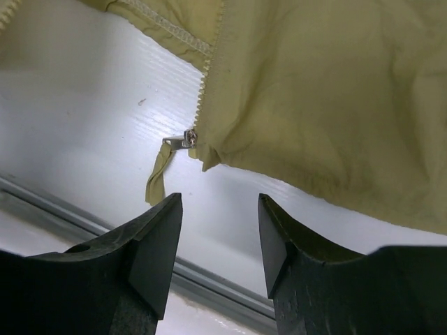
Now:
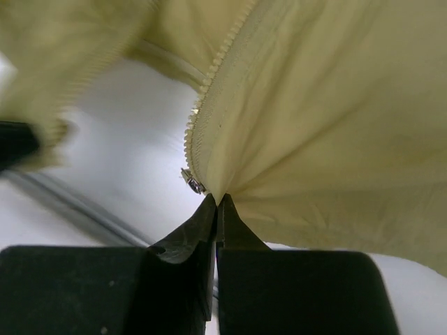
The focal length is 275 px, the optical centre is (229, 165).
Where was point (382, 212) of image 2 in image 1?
[357, 156]
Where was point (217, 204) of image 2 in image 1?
on the gripper
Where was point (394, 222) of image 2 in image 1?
[372, 166]
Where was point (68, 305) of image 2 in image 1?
on the gripper
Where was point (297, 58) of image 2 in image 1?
out of view
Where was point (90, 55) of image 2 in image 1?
out of view
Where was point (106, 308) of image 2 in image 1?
on the gripper
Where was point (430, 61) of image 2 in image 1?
out of view
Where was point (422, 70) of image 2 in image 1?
out of view
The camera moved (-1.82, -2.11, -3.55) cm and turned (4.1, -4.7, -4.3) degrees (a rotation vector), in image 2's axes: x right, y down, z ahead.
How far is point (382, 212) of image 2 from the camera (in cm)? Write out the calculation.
Same point in image 1: (357, 156)
Lens distortion: small
Without the rotation = (357, 156) rotated by (-4.1, 4.7, 4.3) degrees = (385, 187)
Disparity in y = 187 - 212 = -25 px
Pixels from centre = 187 - 165 = 22 px
Depth = (focal length * move down - pixels from centre * move ahead) / disparity = (275 * (-2.11) - 22 * (-3.55)) / (-25) = (-580.25 - (-78.1)) / (-25) = -502.15 / (-25) = 20.1 cm
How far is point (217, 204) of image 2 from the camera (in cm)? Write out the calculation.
Same point in image 1: it moves with the camera, so can't triangulate
Depth ≈ 12.5 cm
